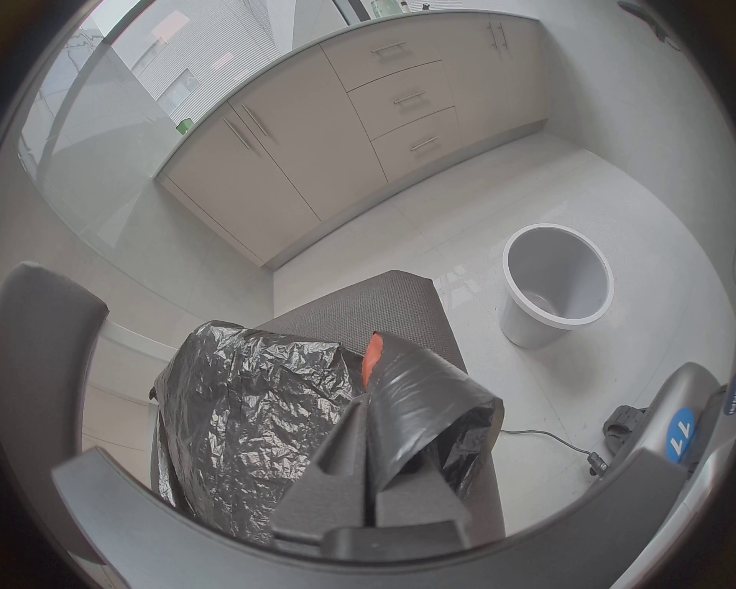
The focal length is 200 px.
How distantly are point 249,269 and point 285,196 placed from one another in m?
0.40

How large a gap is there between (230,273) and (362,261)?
0.58 meters

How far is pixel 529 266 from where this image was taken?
0.41 m

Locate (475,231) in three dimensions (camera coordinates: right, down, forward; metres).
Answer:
(0.415, -0.243, 0.681)

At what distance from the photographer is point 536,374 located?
38.8cm

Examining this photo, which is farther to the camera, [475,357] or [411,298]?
[475,357]

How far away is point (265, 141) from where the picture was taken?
1.903 ft

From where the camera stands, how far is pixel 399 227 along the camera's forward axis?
0.86 m

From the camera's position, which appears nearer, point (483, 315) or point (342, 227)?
point (483, 315)

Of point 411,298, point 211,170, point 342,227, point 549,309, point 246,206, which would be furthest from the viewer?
point 342,227

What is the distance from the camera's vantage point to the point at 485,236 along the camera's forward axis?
65.2 centimetres

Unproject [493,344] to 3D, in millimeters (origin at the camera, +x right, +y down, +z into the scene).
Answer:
(346, 136, 480)

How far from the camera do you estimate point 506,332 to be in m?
0.46

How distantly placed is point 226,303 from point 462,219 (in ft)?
3.24

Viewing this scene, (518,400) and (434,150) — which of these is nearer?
(518,400)

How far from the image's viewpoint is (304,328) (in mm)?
174

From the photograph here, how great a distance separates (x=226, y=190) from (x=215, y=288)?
40.7 cm

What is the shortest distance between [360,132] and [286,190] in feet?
1.29

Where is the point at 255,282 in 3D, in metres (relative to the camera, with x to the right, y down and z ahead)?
(-0.547, -0.059, 0.895)

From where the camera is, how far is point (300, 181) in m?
0.75

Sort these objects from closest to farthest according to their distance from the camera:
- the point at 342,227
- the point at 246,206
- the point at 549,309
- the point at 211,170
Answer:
1. the point at 549,309
2. the point at 211,170
3. the point at 246,206
4. the point at 342,227

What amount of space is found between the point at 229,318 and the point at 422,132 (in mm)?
1117

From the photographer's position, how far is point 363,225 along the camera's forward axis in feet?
3.18
